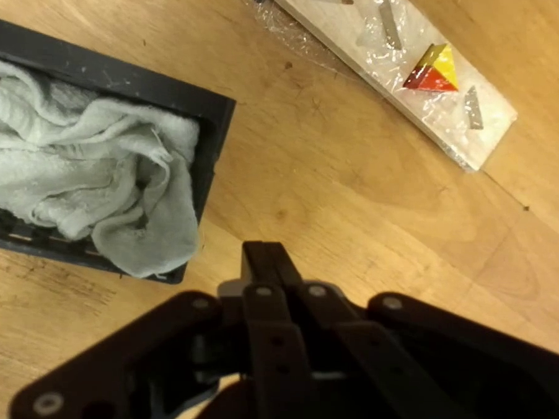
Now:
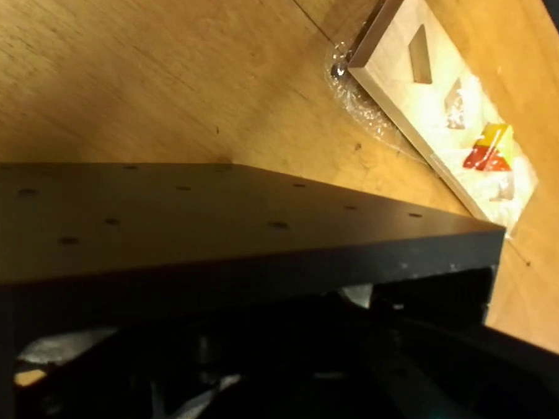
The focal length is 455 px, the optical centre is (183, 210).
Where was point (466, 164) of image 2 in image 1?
[405, 84]
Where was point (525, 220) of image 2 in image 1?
[512, 157]
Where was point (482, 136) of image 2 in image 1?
[424, 57]
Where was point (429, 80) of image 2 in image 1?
[350, 0]
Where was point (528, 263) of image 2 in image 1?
[526, 208]
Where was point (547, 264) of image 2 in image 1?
[556, 213]
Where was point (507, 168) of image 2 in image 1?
[453, 89]
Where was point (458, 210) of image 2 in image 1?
[420, 138]
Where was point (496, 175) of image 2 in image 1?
[445, 97]
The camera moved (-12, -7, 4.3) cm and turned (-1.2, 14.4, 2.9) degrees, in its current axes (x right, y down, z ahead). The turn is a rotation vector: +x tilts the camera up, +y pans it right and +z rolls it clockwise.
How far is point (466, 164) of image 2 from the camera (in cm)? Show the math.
Same point in image 1: (405, 84)
Lens distortion: small
Corrected for the turn = (405, 84) rotated by (1.2, -14.4, -2.9) degrees = (271, 77)
Shift in x = 271 - 466 = -195 px
Pixels from centre = 271 - 183 = 88 px
Depth = (focal length × move right - pixels from centre × move ahead) / shift = (455 × (-12) - 88 × 4.3) / (-195) = (-5460 - 378.4) / (-195) = -5838.4 / (-195) = 29.9 cm
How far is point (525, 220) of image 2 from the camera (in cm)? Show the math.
Same point in image 1: (512, 157)
Lens distortion: small
Corrected for the turn = (512, 157) rotated by (1.2, -14.4, -2.9) degrees = (360, 143)
Shift in x = 360 - 525 = -165 px
Pixels from centre = 360 - 183 = 177 px
Depth = (focal length × move right - pixels from centre × move ahead) / shift = (455 × (-12) - 177 × 4.3) / (-165) = (-5460 - 761.1) / (-165) = -6221.1 / (-165) = 37.7 cm
